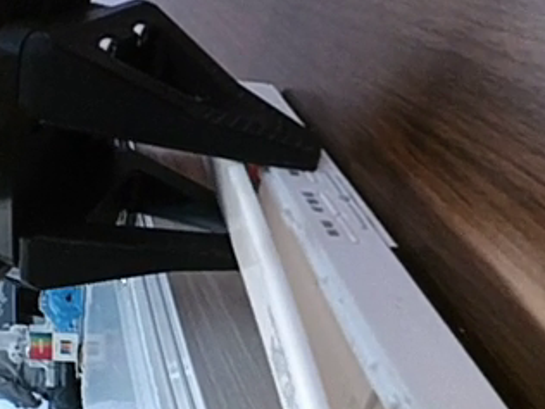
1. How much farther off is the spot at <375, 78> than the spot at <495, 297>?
4.7 cm
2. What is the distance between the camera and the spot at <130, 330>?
46.3 cm
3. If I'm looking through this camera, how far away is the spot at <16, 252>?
15.9 cm
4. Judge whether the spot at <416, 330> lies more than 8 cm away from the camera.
yes
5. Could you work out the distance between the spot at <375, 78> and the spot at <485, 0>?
4.4 cm
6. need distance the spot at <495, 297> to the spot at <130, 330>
40.1 cm
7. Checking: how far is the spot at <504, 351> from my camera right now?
10.1 cm
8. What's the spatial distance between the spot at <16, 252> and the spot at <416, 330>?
11.4 cm
